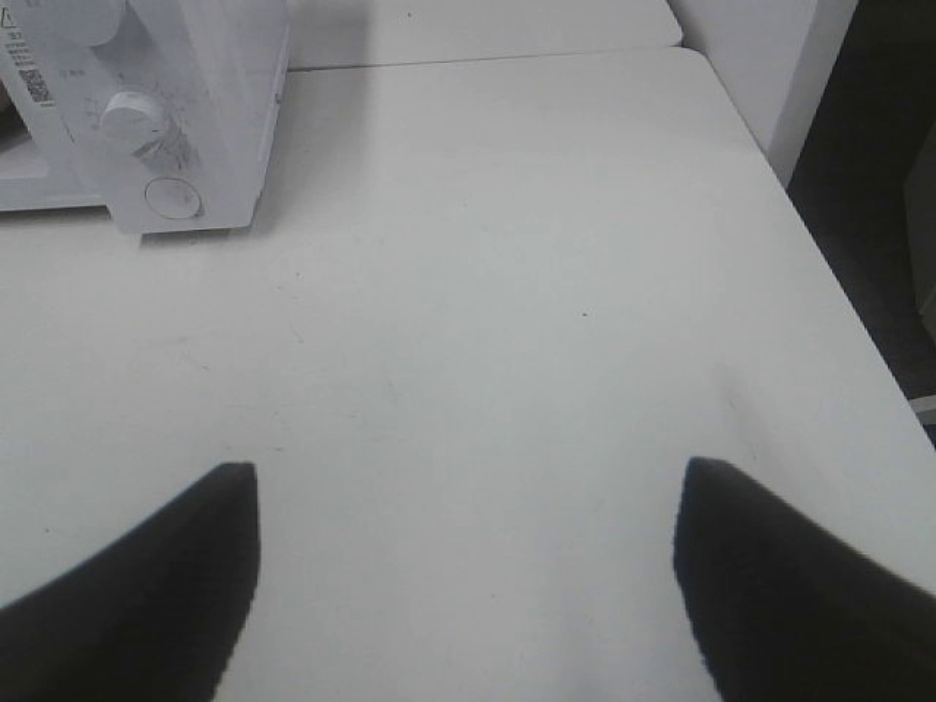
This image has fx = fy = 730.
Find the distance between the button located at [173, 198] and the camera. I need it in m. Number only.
0.50
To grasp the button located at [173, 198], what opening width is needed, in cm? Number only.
4
